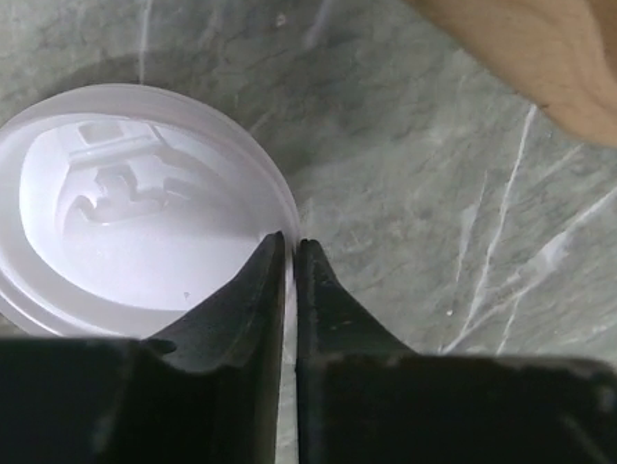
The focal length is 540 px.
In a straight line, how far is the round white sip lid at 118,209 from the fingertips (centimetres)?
5.9
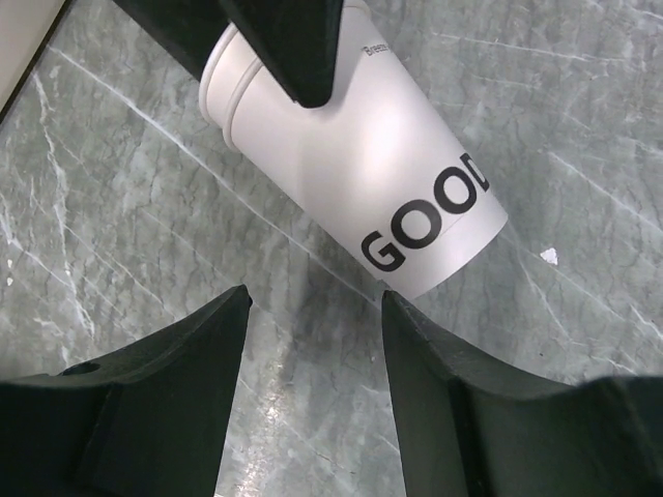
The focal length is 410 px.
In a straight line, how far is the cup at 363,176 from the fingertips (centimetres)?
5.0
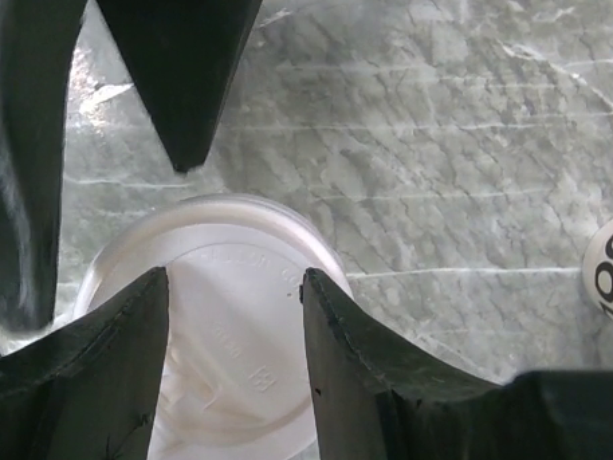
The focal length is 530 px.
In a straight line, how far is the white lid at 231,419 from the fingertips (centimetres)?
4.2
